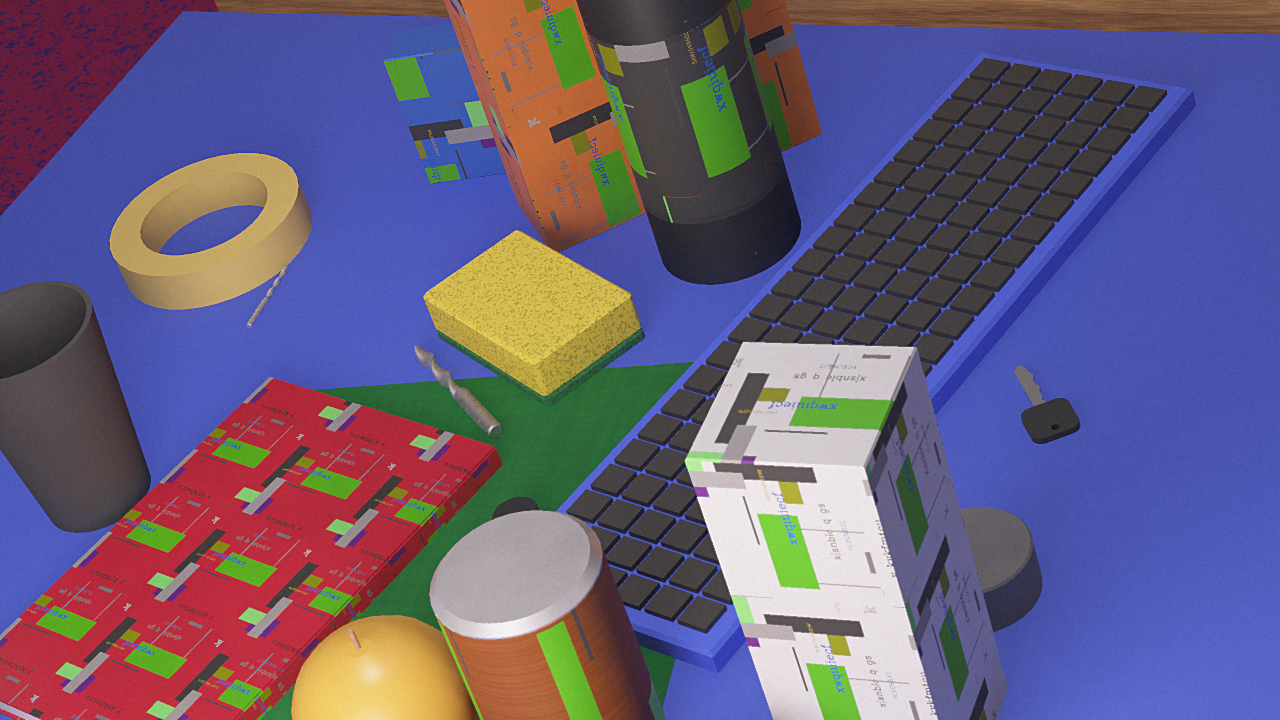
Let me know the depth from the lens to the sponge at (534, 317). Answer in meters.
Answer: 1.43 meters
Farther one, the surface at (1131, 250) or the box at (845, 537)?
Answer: the surface at (1131, 250)
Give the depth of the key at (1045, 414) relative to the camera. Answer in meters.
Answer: 1.32 meters
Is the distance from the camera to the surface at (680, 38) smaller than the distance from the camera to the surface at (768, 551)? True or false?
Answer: false
